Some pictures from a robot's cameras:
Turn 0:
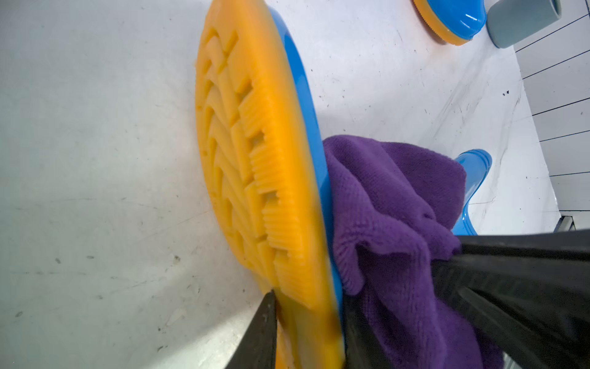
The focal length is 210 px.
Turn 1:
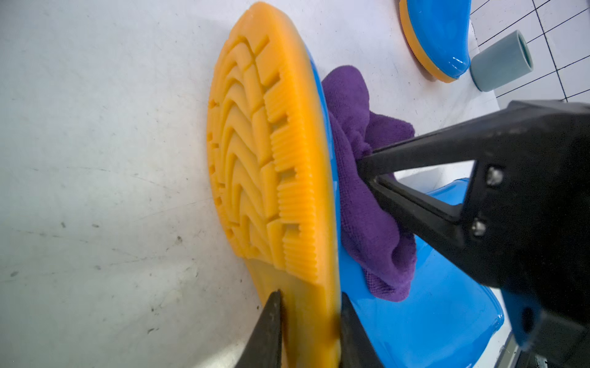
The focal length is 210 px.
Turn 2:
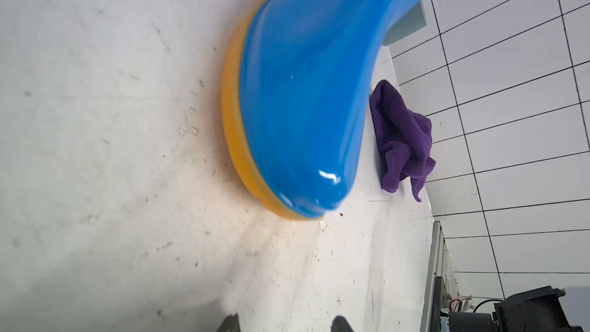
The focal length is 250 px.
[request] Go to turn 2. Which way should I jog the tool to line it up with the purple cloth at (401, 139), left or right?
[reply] Right
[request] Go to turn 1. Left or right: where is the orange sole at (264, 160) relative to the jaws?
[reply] Left
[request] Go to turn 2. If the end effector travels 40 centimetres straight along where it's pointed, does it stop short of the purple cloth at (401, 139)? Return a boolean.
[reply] False
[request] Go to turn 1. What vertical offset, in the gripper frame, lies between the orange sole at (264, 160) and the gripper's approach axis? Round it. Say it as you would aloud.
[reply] Up six centimetres
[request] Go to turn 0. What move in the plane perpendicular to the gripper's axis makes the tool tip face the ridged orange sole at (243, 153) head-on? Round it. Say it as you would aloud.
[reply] Left two centimetres, then up seven centimetres
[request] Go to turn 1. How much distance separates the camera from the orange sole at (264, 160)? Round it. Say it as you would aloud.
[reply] Seven centimetres
